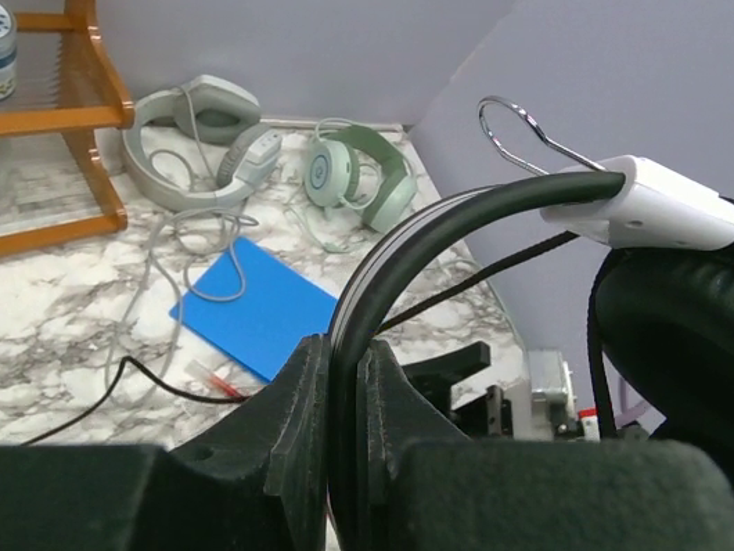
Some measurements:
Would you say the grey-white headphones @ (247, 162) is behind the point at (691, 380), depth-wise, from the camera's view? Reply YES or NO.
YES
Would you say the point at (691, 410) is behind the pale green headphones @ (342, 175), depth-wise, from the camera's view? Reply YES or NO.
NO
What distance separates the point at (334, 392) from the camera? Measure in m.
0.120 metres
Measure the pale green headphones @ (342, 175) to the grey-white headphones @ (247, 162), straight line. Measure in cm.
14.2 centimetres
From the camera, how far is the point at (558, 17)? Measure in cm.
84.6 centimetres
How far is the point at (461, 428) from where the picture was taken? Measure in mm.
424 millimetres
